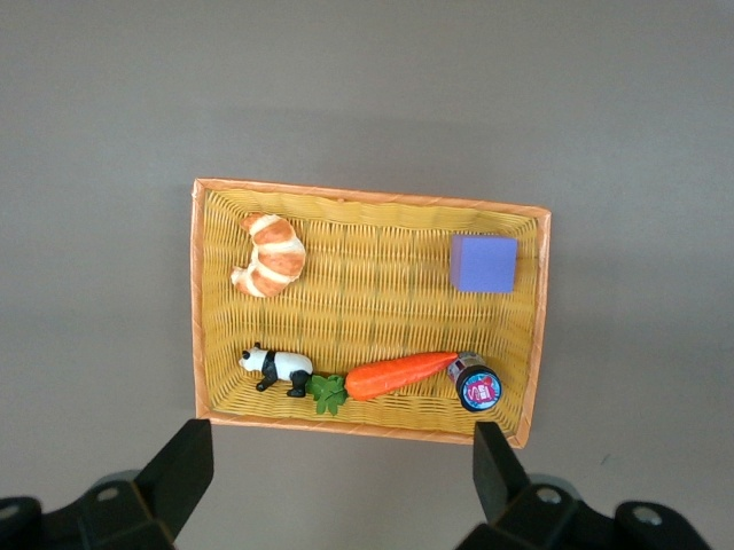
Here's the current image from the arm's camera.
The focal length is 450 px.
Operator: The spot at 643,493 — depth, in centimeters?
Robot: approximately 60.8 centimeters
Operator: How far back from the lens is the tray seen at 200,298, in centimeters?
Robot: approximately 50.2 centimeters
